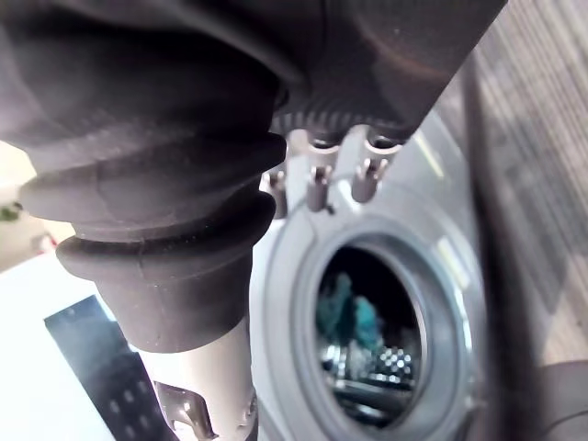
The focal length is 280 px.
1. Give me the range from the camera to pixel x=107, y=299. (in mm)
About 62 mm.
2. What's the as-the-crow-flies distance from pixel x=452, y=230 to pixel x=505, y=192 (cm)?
About 16.4 cm apart.
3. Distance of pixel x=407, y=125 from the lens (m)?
Roughly 0.095 m from the viewpoint.
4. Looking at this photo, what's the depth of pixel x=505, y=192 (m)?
It's 0.591 m away.
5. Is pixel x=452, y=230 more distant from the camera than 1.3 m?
No
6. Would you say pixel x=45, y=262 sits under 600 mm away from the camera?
Yes
